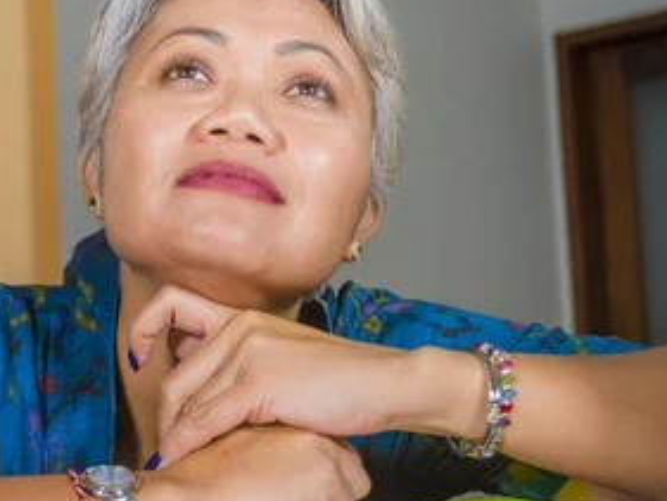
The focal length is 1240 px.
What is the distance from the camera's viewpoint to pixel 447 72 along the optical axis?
3682 millimetres

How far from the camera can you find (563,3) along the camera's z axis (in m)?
4.08

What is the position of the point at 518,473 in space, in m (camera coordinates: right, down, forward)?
(0.18, 0.21, 1.21)

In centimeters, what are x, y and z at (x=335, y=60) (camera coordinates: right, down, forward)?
(0, -18, 120)

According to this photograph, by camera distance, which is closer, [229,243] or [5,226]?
[229,243]

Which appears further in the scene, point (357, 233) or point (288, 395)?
point (357, 233)

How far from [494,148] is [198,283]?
2.82m

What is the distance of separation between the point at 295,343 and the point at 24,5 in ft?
2.98

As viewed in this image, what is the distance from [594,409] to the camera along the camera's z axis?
103cm

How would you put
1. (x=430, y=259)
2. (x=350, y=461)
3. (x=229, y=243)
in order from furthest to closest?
(x=430, y=259), (x=229, y=243), (x=350, y=461)

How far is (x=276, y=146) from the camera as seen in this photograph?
3.66 ft

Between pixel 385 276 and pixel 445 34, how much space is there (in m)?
0.82

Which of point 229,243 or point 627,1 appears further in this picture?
point 627,1

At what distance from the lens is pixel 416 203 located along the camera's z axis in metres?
3.48

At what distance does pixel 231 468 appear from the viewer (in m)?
0.82

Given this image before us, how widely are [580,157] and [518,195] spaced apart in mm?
291

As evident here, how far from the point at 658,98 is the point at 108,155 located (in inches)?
123

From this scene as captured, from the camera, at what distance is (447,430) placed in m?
0.97

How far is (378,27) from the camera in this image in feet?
4.16

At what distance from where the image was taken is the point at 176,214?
1.09 metres

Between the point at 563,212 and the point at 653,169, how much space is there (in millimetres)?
310

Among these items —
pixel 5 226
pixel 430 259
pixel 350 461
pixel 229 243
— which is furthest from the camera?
pixel 430 259

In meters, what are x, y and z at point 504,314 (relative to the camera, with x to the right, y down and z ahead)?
(0.52, 0.19, 3.83)
